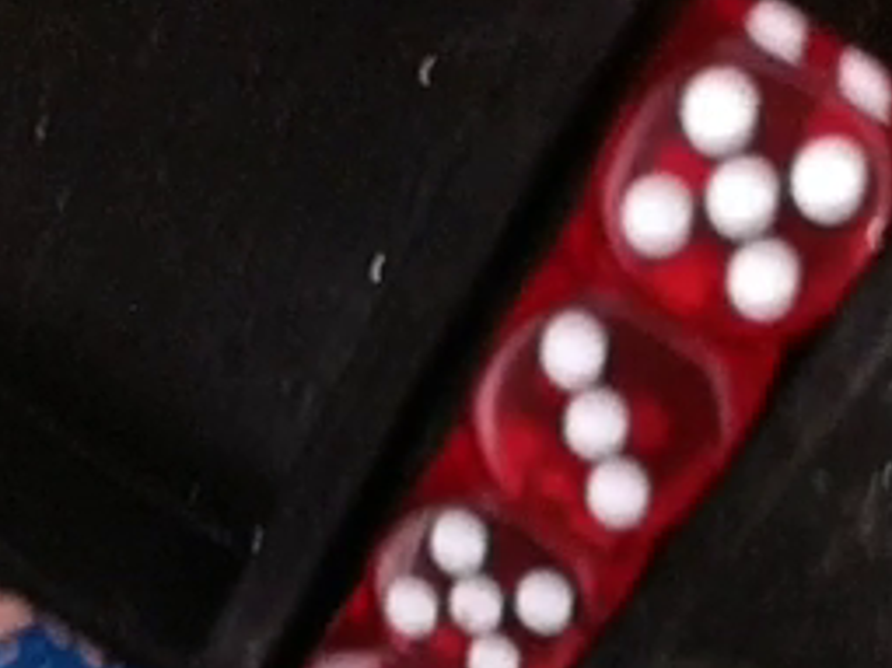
<question>Let's figure out how wide the red die located at (757, 169) is. (in mm)</question>
<answer>15mm</answer>
<question>In this picture, how far from the camera is the red die located at (757, 169)?
a: 62mm b: 41mm</question>
<answer>a</answer>
